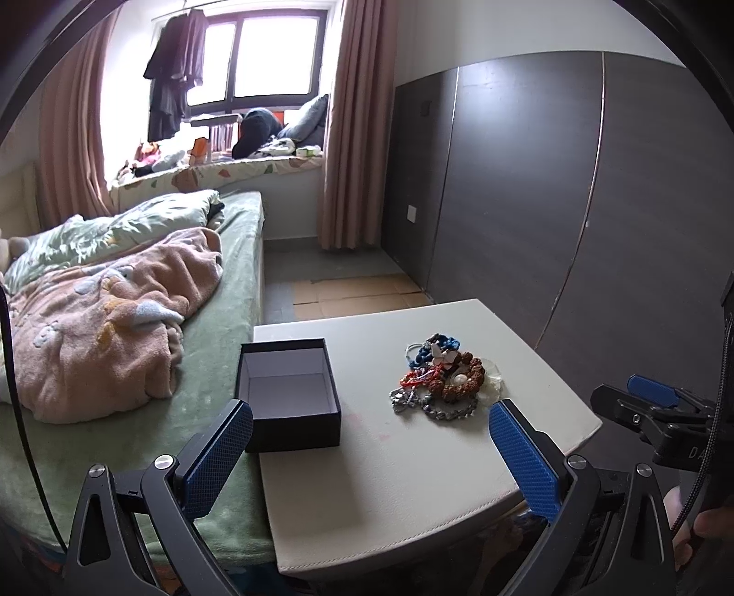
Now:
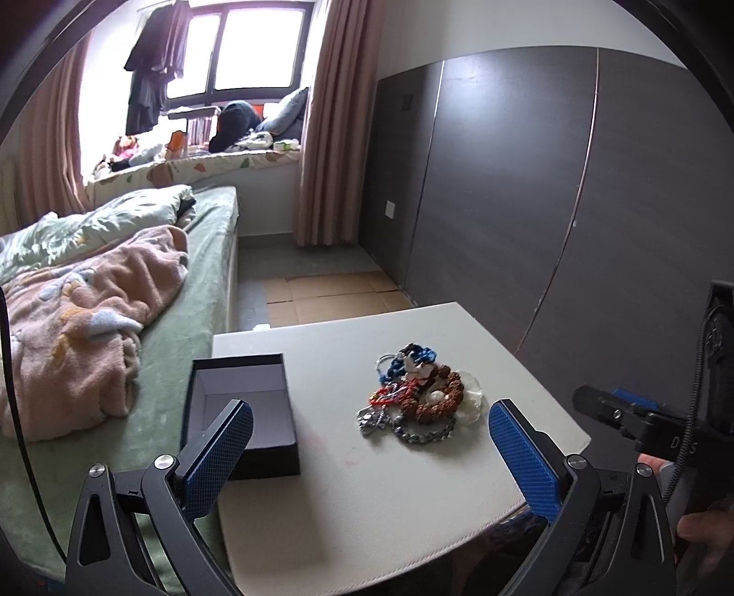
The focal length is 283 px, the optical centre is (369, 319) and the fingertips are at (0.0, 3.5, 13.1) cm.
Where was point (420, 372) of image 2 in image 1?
[445, 357]
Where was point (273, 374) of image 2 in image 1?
[315, 357]
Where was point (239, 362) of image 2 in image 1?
[284, 346]
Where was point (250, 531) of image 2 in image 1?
[291, 497]
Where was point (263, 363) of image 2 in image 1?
[306, 347]
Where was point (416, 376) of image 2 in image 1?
[442, 361]
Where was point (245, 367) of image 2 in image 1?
[289, 351]
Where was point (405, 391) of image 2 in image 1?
[432, 373]
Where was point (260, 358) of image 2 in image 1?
[304, 342]
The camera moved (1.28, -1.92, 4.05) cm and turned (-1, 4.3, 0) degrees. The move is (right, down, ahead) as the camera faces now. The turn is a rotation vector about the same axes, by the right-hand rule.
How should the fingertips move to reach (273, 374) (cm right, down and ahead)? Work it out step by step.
In image 1: (315, 357)
Lens distortion: too large to triangulate
Depth by eye ≈ 29.8 cm
Right of the camera ≈ -10.7 cm
Down from the camera ≈ 6.2 cm
Offset = (right, down, depth) - fingertips = (-10.7, 6.2, 29.8) - (0.0, 3.5, 13.1) = (-10.7, 2.7, 16.7) cm
Between the fingers? no
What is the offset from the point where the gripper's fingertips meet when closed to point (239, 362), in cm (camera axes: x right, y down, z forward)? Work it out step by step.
In image 1: (284, 346)
Lens distortion: too large to triangulate
Depth by eye ≈ 27.7 cm
Right of the camera ≈ -13.9 cm
Down from the camera ≈ 4.6 cm
Offset = (right, down, depth) - fingertips = (-13.9, 4.6, 27.7) - (0.0, 3.5, 13.1) = (-13.9, 1.1, 14.6) cm
Between the fingers? no
